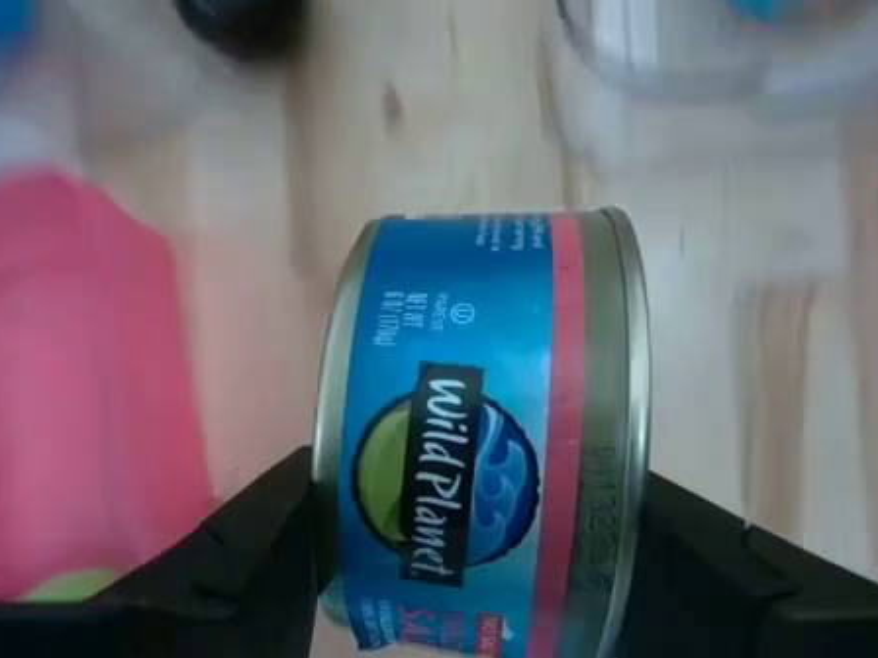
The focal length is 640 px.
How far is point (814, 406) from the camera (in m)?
0.240
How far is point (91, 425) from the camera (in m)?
0.287
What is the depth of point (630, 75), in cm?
25.2
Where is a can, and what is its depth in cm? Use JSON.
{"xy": [481, 429], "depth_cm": 8.2}
